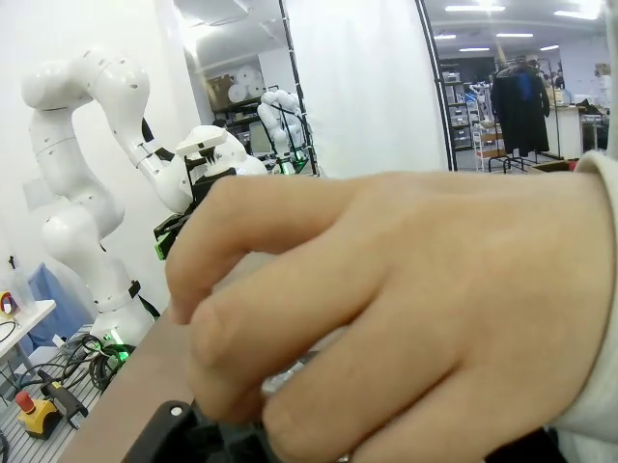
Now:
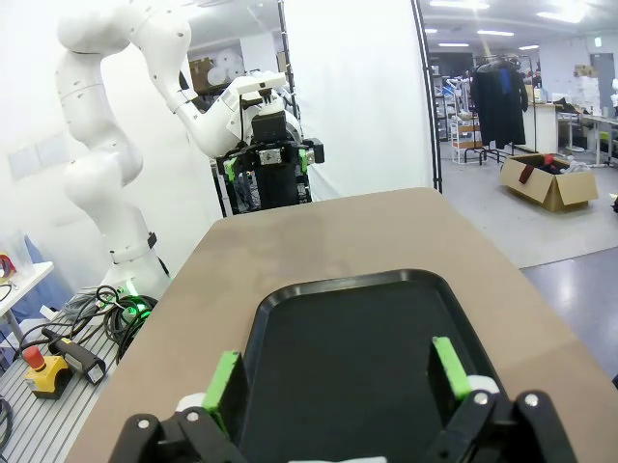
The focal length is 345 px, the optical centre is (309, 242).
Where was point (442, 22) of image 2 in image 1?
[459, 27]
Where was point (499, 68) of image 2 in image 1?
[518, 73]
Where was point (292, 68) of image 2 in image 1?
[301, 87]
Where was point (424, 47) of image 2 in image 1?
[435, 58]
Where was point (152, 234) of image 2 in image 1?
[134, 283]
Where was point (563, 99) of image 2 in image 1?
[586, 101]
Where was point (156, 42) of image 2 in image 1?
[111, 97]
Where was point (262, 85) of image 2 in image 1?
[200, 145]
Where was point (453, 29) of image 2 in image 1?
[471, 33]
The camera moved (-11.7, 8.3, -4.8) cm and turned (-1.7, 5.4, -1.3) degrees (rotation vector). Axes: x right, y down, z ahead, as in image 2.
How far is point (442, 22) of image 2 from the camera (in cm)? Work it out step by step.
In image 1: (459, 27)
Lens distortion: too large to triangulate
Estimated depth ≈ 472.6 cm
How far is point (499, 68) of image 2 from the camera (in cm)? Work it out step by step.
In image 1: (518, 73)
Lens distortion: too large to triangulate
Estimated depth ≈ 320.7 cm
